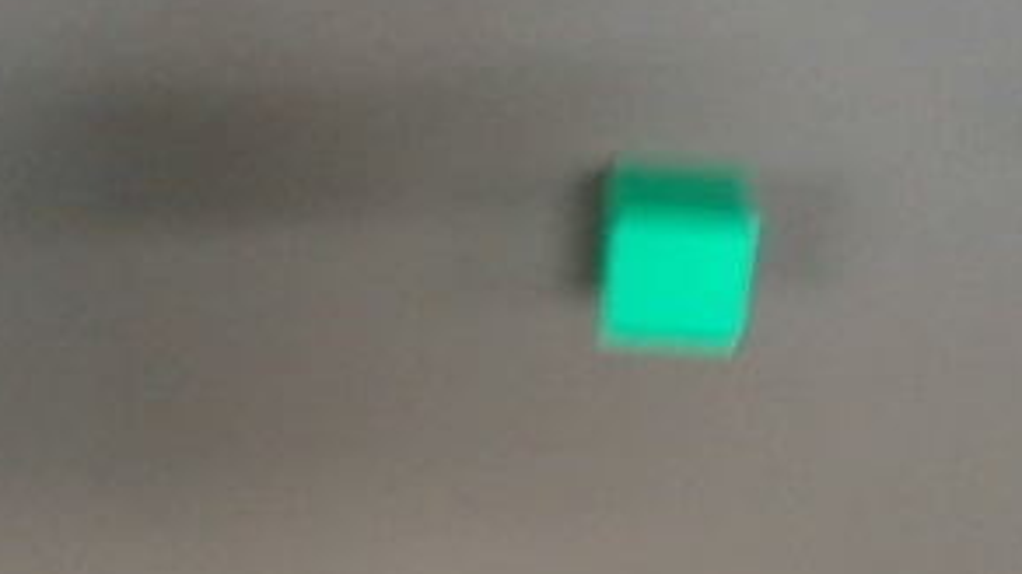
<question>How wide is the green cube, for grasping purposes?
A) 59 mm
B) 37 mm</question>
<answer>B</answer>
